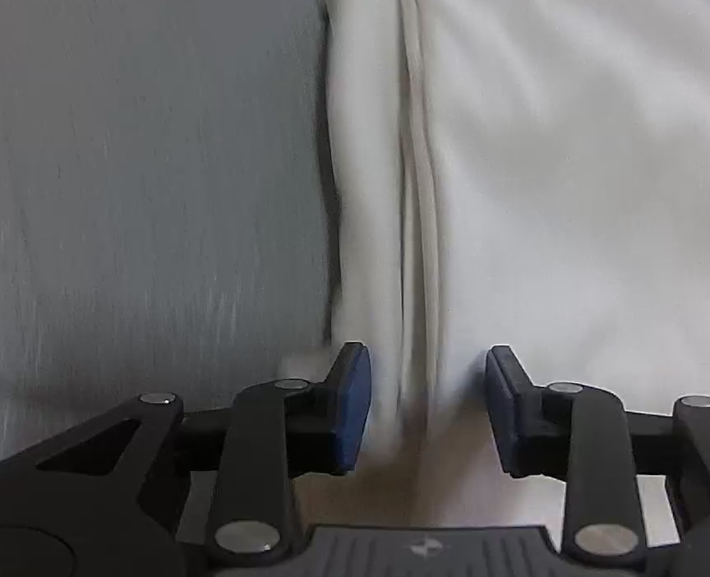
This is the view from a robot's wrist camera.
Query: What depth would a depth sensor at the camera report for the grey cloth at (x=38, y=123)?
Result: 0.191 m from the camera.
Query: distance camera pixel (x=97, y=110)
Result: Close to 0.197 m.
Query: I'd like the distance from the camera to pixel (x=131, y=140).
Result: About 0.199 m.
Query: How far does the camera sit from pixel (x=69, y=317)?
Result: Around 0.189 m.
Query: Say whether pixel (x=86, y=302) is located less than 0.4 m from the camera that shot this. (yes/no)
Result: Yes.
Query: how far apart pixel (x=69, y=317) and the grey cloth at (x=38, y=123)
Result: They're about 0.069 m apart.
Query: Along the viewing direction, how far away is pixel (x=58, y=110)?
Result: About 0.194 m from the camera.
